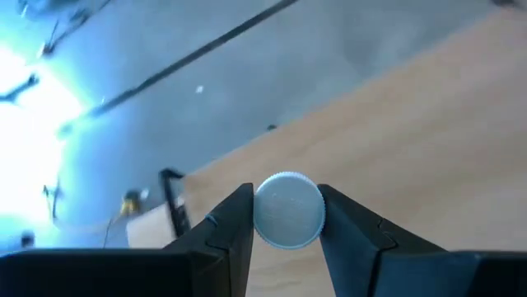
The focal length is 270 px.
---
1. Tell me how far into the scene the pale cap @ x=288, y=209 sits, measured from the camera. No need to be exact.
4 inches
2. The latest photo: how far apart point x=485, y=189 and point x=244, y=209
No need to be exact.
9 inches
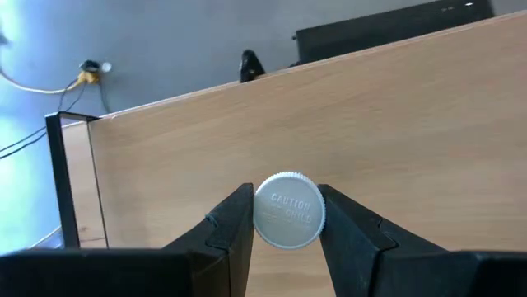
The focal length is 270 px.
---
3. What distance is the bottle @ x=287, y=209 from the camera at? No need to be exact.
4 inches
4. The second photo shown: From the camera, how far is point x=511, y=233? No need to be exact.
6 inches
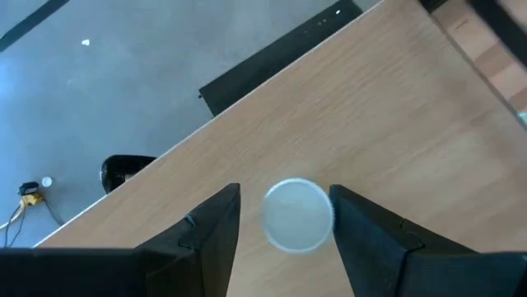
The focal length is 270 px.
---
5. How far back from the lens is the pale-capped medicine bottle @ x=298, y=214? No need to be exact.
4 inches
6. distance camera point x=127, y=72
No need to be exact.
50 inches
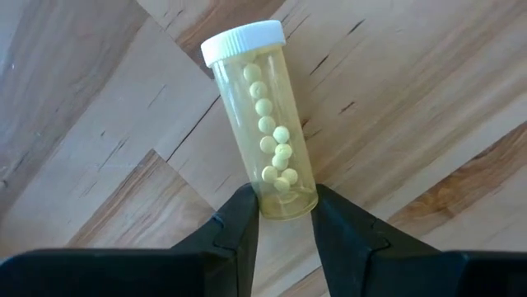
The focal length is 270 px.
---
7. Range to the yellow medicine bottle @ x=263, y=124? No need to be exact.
3 inches
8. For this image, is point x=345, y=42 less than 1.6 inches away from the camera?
no
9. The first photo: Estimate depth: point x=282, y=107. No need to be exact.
57 inches
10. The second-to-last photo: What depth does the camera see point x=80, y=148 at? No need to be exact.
50 inches
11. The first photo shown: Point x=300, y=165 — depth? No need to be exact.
11 inches
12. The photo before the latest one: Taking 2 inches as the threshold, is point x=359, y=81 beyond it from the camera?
yes
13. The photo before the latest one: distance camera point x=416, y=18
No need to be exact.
6 inches
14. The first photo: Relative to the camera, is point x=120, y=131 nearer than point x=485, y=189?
no
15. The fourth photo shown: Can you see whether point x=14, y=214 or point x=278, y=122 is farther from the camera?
point x=14, y=214
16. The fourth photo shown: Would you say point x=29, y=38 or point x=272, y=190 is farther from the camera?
point x=29, y=38
